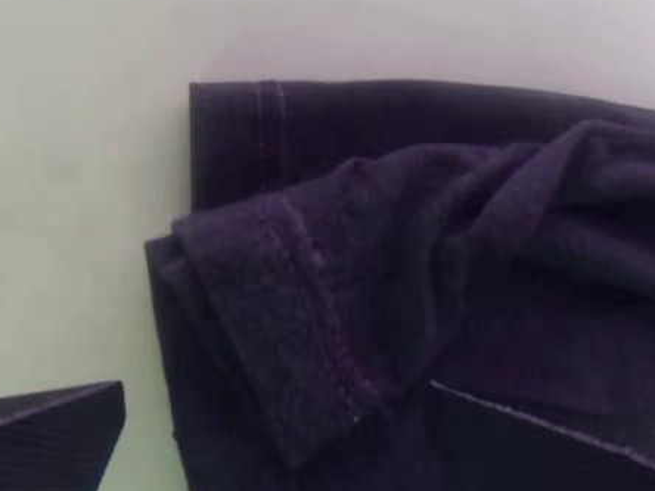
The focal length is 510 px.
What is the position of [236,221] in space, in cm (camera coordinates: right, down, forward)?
(-2.1, -0.6, 11.7)

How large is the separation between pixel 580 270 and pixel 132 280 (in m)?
0.135

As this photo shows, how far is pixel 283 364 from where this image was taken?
0.115 meters

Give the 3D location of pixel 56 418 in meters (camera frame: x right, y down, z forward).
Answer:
(-0.044, 0.028, 0.071)

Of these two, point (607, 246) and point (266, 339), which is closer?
point (266, 339)

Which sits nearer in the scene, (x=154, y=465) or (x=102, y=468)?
(x=102, y=468)

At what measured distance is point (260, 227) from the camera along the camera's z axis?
0.117 m

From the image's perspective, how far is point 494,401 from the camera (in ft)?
0.273

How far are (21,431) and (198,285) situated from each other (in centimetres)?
5.7

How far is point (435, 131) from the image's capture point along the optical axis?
14.2cm

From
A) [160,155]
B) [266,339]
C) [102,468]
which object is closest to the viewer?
[102,468]

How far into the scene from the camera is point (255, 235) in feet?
0.381

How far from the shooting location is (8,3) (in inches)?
5.50

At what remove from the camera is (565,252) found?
0.143m

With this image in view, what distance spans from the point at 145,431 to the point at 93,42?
0.124 meters

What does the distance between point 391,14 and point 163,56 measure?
8.1 cm

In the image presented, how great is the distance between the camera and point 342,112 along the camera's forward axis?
0.447 feet

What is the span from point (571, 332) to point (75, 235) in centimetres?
15.5

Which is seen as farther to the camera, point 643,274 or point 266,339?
point 643,274

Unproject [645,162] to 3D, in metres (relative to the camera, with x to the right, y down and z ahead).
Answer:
(0.116, -0.031, 0.157)

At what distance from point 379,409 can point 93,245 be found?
9.2 cm

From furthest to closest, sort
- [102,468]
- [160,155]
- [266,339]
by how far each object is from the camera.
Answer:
[160,155] > [266,339] > [102,468]

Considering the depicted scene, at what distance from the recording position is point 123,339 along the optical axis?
0.442 ft
